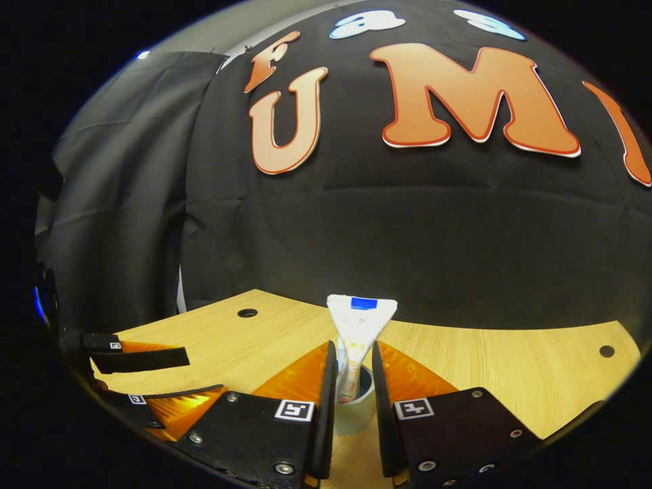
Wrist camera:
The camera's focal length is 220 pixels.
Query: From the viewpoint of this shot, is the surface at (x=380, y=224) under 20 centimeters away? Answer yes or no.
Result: no
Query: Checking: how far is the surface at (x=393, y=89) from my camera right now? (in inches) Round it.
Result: 11
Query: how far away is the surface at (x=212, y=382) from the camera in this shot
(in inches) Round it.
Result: 9
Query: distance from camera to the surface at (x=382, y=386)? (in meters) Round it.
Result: 0.08
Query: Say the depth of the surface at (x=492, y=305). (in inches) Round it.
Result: 11
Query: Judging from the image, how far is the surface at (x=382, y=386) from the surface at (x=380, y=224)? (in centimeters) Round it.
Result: 33
